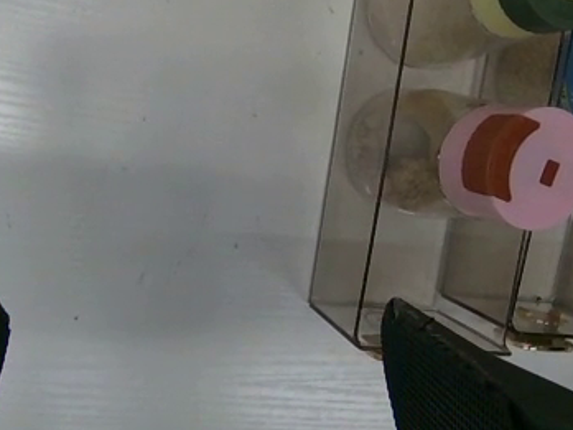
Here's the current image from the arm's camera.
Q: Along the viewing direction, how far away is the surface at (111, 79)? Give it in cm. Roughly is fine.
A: 30
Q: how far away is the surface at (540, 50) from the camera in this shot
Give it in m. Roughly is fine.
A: 0.33
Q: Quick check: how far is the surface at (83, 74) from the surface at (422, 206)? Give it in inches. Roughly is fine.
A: 7
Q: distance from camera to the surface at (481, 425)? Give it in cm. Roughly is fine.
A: 9
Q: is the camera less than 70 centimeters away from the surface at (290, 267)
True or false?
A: True.
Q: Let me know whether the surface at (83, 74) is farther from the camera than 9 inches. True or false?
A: True.
